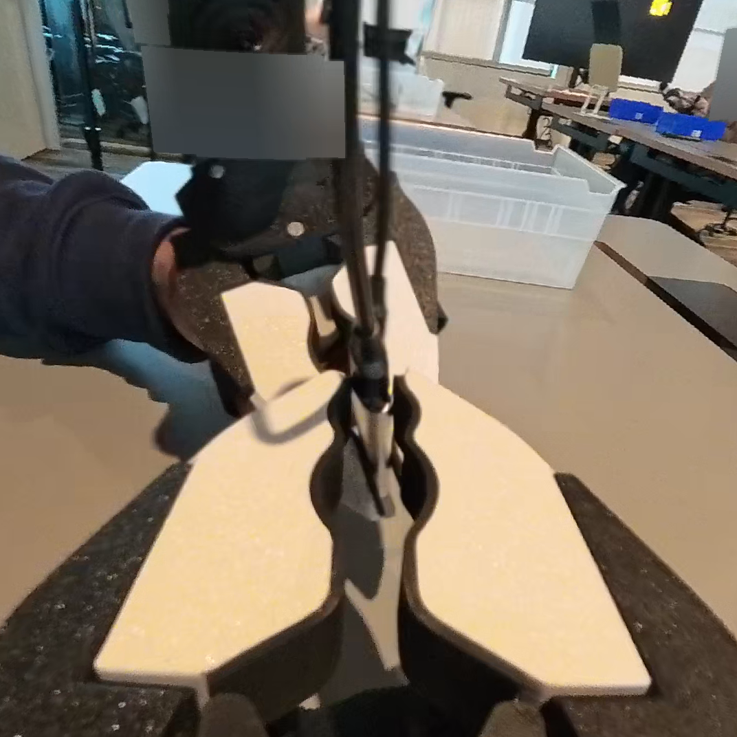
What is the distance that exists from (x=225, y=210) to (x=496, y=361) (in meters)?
0.250

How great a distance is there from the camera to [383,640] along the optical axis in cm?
19.8

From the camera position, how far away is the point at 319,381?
0.391 ft

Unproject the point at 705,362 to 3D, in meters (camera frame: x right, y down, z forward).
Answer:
(0.271, -0.003, 0.446)

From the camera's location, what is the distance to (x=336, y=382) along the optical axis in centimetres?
11.9

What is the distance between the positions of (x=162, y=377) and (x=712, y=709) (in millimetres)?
316

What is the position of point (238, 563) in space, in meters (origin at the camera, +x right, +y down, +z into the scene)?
(-0.018, 0.027, 0.075)

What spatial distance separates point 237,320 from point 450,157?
55.5 centimetres

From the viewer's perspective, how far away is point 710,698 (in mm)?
60

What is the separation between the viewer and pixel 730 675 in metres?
0.063

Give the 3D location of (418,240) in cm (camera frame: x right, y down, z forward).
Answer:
(1.8, -4.6, 20.5)

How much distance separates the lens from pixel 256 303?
0.636 feet

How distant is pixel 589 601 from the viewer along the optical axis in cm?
7.1

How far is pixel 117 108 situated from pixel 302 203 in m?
5.248

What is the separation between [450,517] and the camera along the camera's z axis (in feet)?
0.278

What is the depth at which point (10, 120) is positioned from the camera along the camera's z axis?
135.45 inches

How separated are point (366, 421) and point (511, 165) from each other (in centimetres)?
61.5
